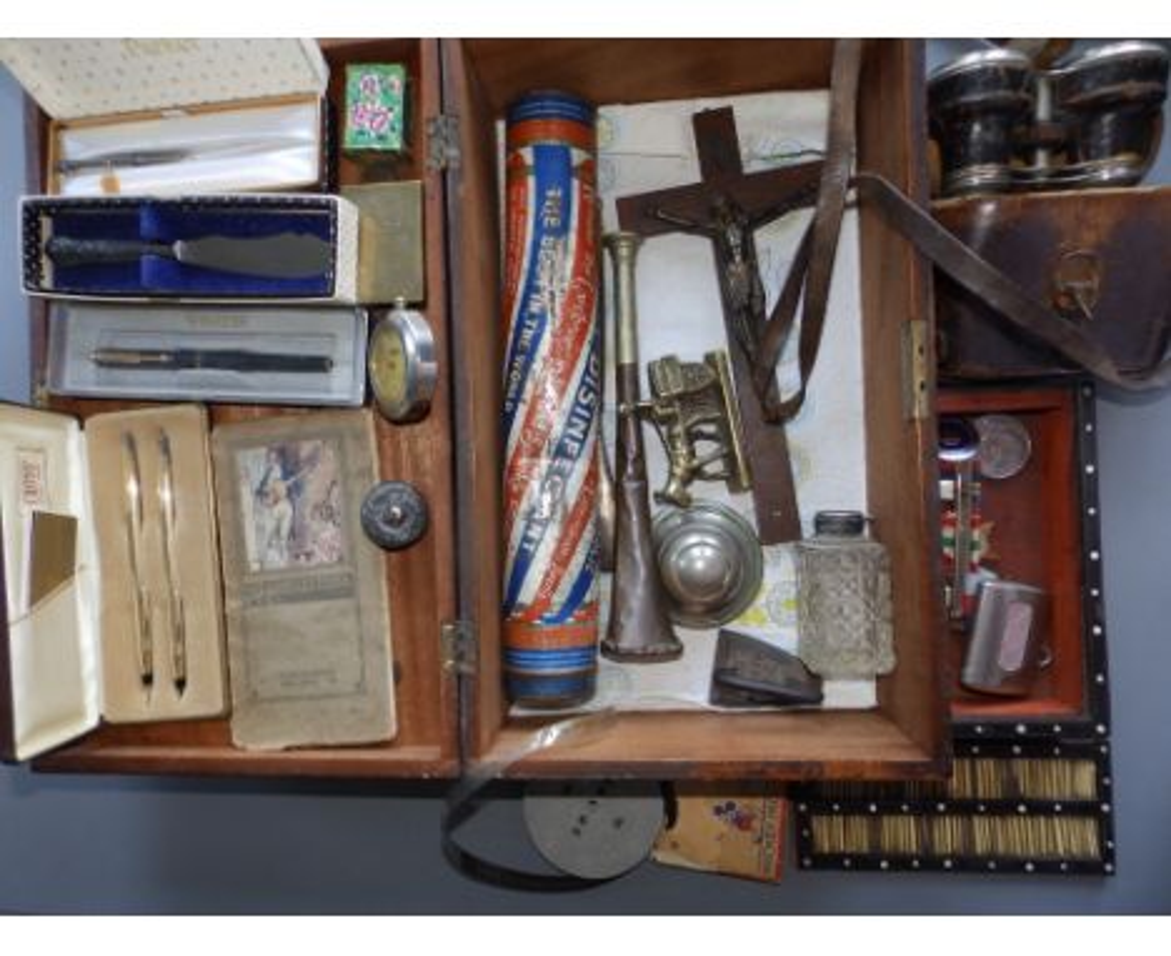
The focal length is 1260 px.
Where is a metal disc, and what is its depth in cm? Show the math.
Position in the image: (594, 824)
Edge pixels: (526, 824), (661, 824)
Span in the image = 661 - 526 = 135 px
Actual span ≈ 8.3 cm
Distance from the camera = focal length * actual span / span in the image = 1260 * 8.3 / 135 = 77.5 cm
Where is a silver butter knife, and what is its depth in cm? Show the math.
Position in the image: (206, 254)
Edge pixels: (46, 249), (331, 256)
Span in the image = sqrt((331 - 46)^2 + (256 - 249)^2) = 285 px
Actual span ≈ 15.4 cm
Distance from the camera = focal length * actual span / span in the image = 1260 * 15.4 / 285 = 68.1 cm
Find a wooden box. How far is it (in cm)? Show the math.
Position in the image: (1044, 559)
Edge pixels: (1039, 381), (1047, 737)
Span in the image = sqrt((1047 - 1039)^2 + (737 - 381)^2) = 356 px
Actual span ≈ 20.8 cm
Distance from the camera = focal length * actual span / span in the image = 1260 * 20.8 / 356 = 73.6 cm
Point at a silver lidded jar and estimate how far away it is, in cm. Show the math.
Position in the image: (844, 599)
Edge pixels: (836, 511), (851, 679)
Span in the image = sqrt((851 - 836)^2 + (679 - 511)^2) = 169 px
Actual span ≈ 9.6 cm
Distance from the camera = focal length * actual span / span in the image = 1260 * 9.6 / 169 = 71.6 cm
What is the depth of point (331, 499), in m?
0.706
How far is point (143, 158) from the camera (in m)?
0.704
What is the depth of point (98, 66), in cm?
68.1
